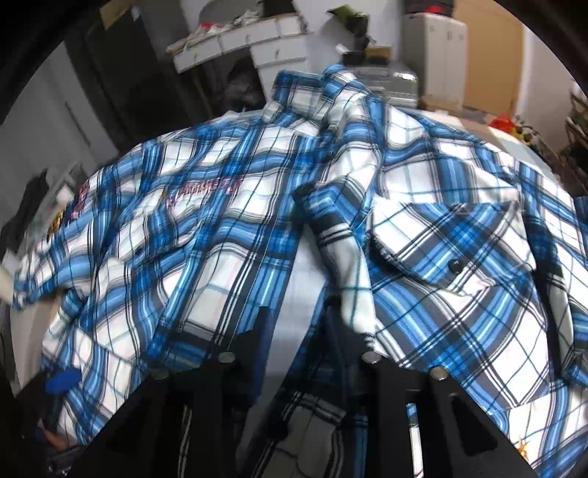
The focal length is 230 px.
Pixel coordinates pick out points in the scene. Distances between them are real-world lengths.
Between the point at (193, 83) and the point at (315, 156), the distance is 181.3 cm.
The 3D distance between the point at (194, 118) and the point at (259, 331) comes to 193.5 cm.
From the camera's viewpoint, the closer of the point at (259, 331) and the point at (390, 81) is the point at (259, 331).
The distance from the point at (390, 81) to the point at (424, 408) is 120.5 cm.
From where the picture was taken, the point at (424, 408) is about 6.1 cm away.
